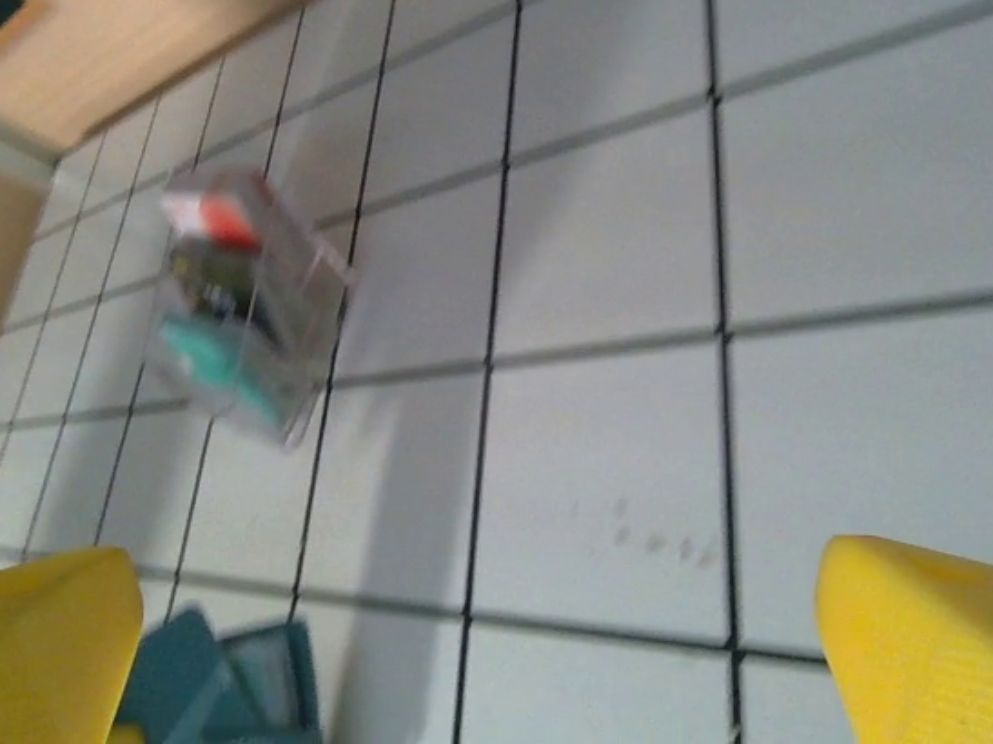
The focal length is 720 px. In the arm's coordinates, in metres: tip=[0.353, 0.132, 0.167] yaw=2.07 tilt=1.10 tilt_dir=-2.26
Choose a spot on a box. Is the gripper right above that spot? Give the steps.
Box: pixel (249, 318)
Going straight down, the gripper lands at: (802, 648)
Error right in the image: about -0.198 m
Error up in the image: about 0.151 m
Image right, in the arm's axes = (cos(yaw), sin(yaw)) = (cos(2.07), sin(2.07)) = (-0.479, 0.878)
Image up, in the arm's axes = (-sin(yaw), cos(yaw)) = (-0.878, -0.479)
Move = error right * image right + error up * image up = -0.198 * (-0.479, 0.878) + 0.151 * (-0.878, -0.479) = (-0.038, -0.246) m
Goal = tip + move = (0.353, 0.132) + (-0.038, -0.246) = (0.315, -0.114) m
Distance to move = sqrt((-0.038)^2 + (-0.246)^2) = 0.249 m
Lined up (within 0.02 m)? 0.249 >= 0.02, so no
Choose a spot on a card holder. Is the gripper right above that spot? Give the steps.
Card holder: pixel (222, 681)
Going straight down, the gripper lands at: (802, 648)
Error right in the image: about -0.195 m
Error up in the image: about -0.003 m
Image right, in the arm's axes = (cos(yaw), sin(yaw)) = (cos(2.07), sin(2.07)) = (-0.479, 0.878)
Image up, in the arm's axes = (-sin(yaw), cos(yaw)) = (-0.878, -0.479)
Move = error right * image right + error up * image up = -0.195 * (-0.479, 0.878) + (-0.003) * (-0.878, -0.479) = (0.096, -0.170) m
Goal = tip + move = (0.353, 0.132) + (0.096, -0.170) = (0.449, -0.038) m
Distance to move = sqrt(0.096^2 + (-0.170)^2) = 0.195 m
Lined up (within 0.02 m)? 0.195 >= 0.02, so no
